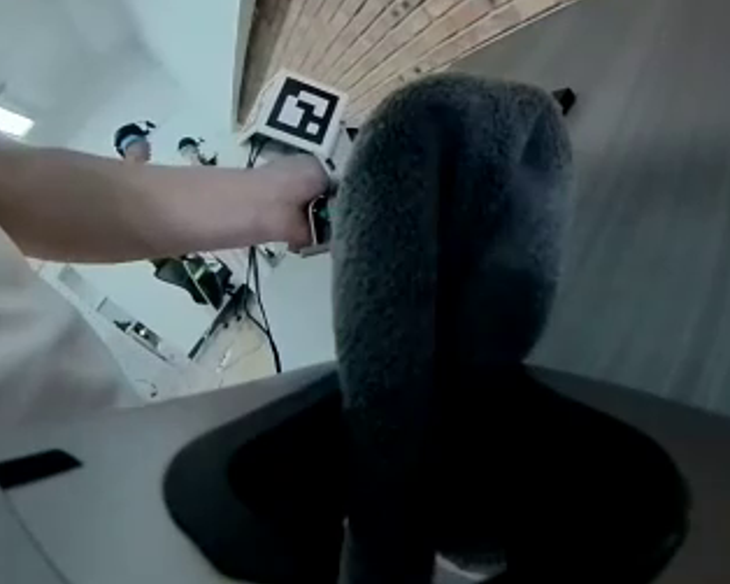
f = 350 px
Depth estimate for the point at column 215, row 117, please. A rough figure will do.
3668 mm
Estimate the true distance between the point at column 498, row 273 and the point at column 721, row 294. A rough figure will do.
149 mm
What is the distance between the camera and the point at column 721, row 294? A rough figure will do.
123 mm
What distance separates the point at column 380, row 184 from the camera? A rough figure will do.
68 mm
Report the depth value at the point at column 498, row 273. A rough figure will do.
78 mm
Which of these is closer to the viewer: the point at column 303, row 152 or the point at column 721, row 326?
the point at column 721, row 326
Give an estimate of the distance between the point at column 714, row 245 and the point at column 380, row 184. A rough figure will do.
194 mm
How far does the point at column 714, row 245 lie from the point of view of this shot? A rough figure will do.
133 mm
